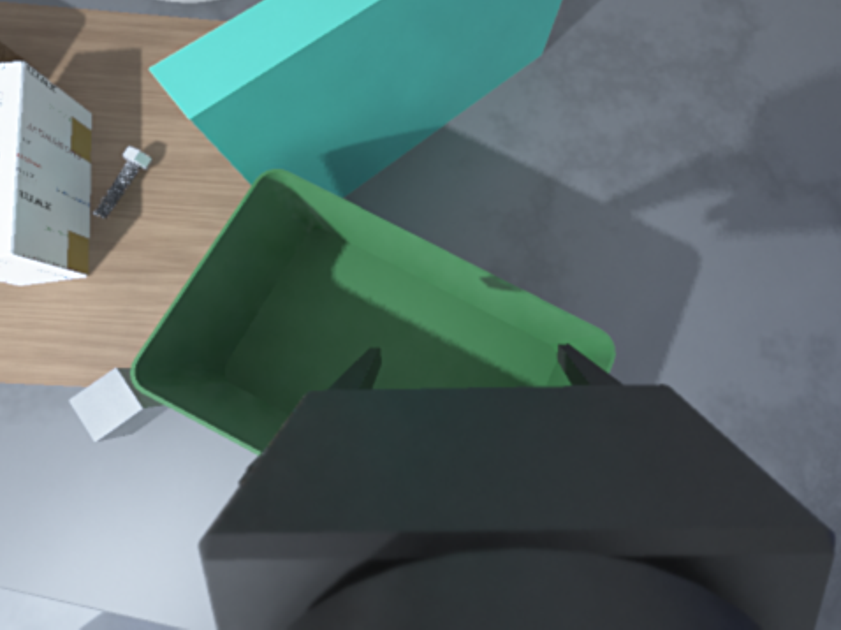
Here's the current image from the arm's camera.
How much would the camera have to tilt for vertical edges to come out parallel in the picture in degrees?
82

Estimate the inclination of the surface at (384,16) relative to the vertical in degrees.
0

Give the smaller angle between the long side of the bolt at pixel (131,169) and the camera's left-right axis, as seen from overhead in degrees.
66

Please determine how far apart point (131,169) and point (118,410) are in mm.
145

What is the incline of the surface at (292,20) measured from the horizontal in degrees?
0

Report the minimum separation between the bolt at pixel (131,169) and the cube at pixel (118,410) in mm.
95

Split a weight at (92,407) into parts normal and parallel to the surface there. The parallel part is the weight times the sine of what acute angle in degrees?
0

